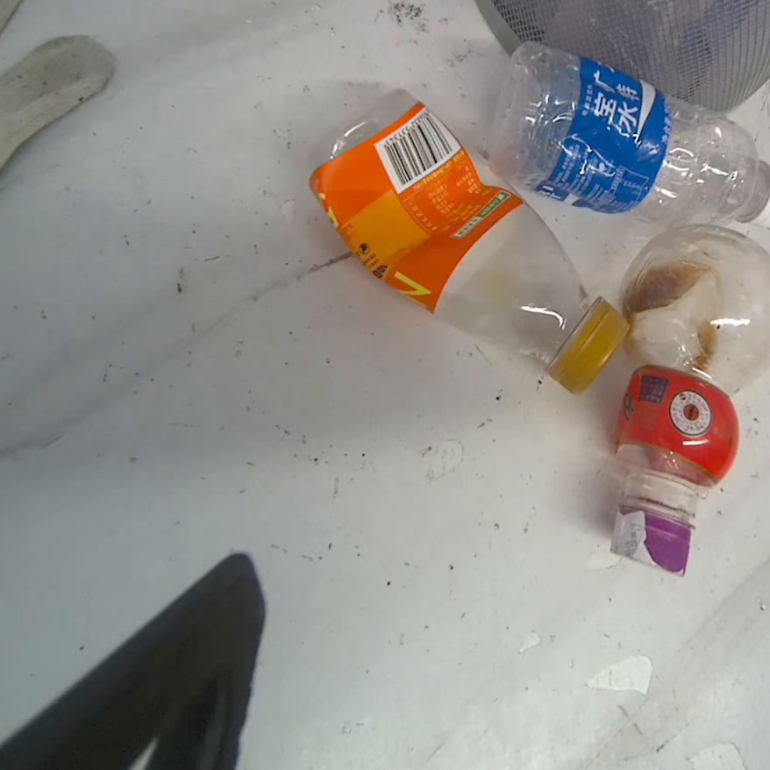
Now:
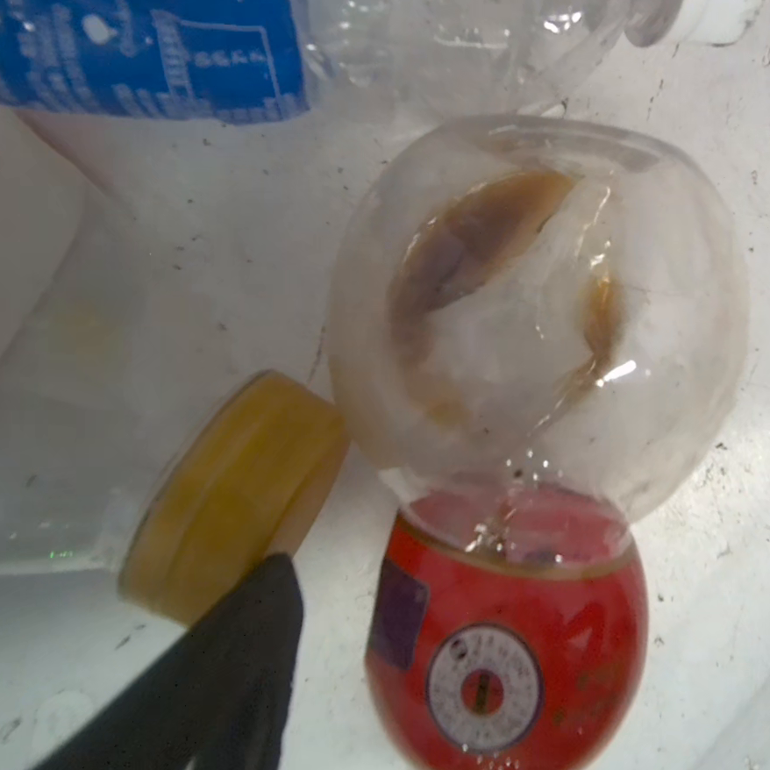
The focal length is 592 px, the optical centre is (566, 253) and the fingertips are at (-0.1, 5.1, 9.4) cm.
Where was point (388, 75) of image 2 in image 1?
[671, 203]
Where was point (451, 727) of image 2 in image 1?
[678, 423]
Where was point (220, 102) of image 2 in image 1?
[617, 197]
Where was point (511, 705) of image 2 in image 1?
[701, 419]
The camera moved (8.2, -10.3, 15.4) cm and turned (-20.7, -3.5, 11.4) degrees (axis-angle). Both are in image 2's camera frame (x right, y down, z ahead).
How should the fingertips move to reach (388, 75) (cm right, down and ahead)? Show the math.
Match in image 1: (671, 203)
Lens distortion: small
Corrected for the turn = (671, 203) rotated by (20.7, 3.5, -11.4) degrees = (686, -58)
Parallax in x = 686 - 388 = 298 px
Pixels from centre = 686 - 566 = 120 px
Depth = (focal length * move right - pixels from centre * move ahead) / parallax = (592 * 8.2 - 120 * 15.4) / 298 = (4854.4 - 1848) / 298 = 3006.4 / 298 = 10.1 cm
Right of the camera ~ -3.0 cm
Down from the camera ~ -2.8 cm
Offset = (right, down, depth) - fingertips = (-3.0, -2.8, 10.1) - (-0.1, 5.1, 9.4) = (-2.9, -7.9, 0.7) cm
Between the fingers? no
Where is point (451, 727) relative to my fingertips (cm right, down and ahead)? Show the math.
Match in image 1: (678, 423)
Lens distortion: small
Corrected for the turn = (678, 423) rotated by (20.7, 3.5, -11.4) degrees = (722, 178)
Parallax in y = 178 - 727 = -549 px
Pixels from centre = 178 - 253 = -75 px
Depth = (focal length * move down - pixels from centre * move ahead) / parallax = (592 * (-10.3) - (-75) * 15.4) / (-549) = (-6097.6 - (-1155)) / (-549) = -4942.6 / (-549) = 9.0 cm
Right of the camera ~ -1.7 cm
Down from the camera ~ 6.8 cm
Offset = (right, down, depth) - fingertips = (-1.7, 6.8, 9.0) - (-0.1, 5.1, 9.4) = (-1.6, 1.7, -0.4) cm
Between the fingers? maybe
